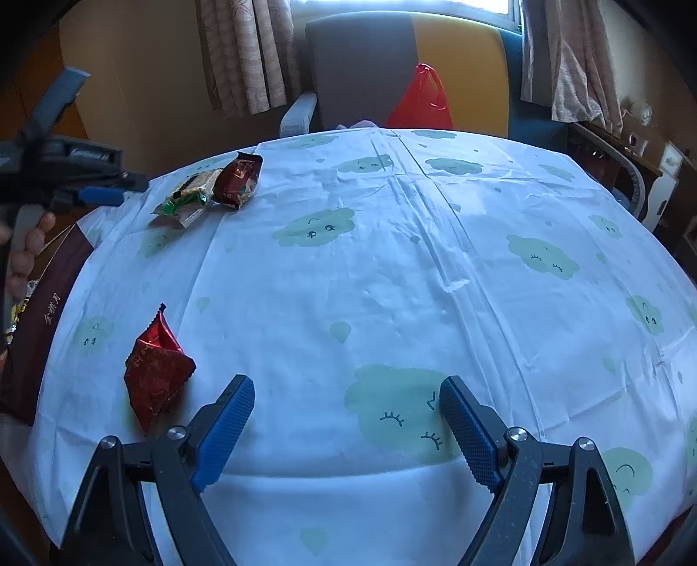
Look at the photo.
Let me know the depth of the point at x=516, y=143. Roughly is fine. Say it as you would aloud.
thirteen inches

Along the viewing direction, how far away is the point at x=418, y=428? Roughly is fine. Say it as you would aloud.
four inches

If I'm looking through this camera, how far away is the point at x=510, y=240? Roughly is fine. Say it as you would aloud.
seven inches

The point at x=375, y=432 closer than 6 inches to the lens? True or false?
true

